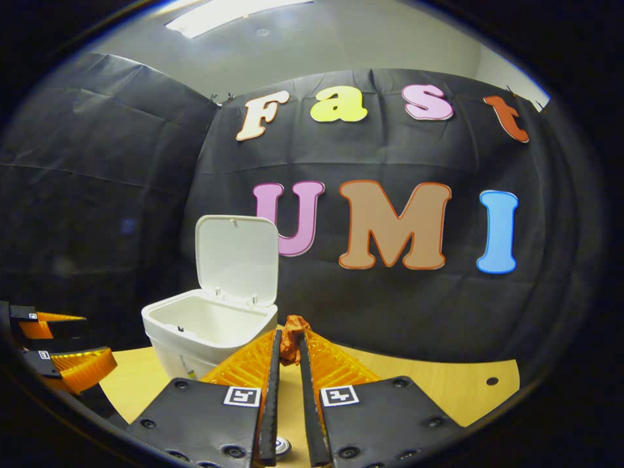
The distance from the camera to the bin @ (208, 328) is 39.8 cm.
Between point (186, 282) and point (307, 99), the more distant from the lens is point (186, 282).
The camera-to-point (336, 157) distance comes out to 72.8 cm.
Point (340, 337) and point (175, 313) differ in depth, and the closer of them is point (175, 313).
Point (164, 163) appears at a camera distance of 83.3 cm.
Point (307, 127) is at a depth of 78.2 cm.
